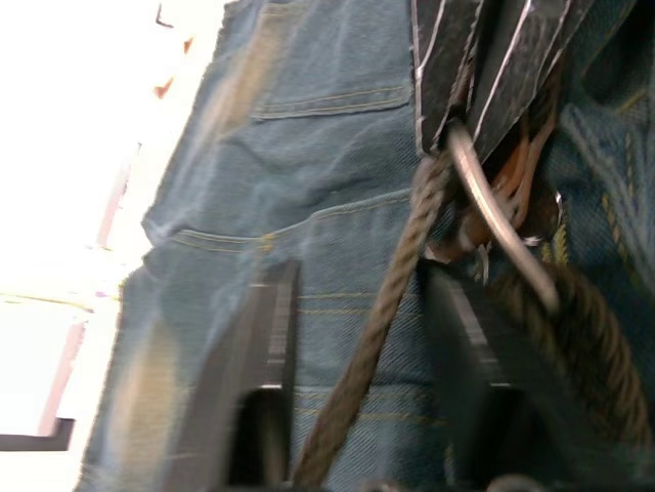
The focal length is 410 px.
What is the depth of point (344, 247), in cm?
15.9
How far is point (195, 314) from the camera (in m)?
0.26
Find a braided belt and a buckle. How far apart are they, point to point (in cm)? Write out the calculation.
Braided belt: pixel (368, 338), depth ≈ 7.9 cm
Buckle: pixel (492, 219), depth ≈ 8.0 cm
Offset in the image plane ≈ 3.4 cm
Depth offset = 8.0 - 7.9 = 0.1 cm
Straight-line distance = √(offset in the image plane² + depth offset²) = √(3.4² + 0.1²) = 3.4 cm
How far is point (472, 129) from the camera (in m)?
0.08
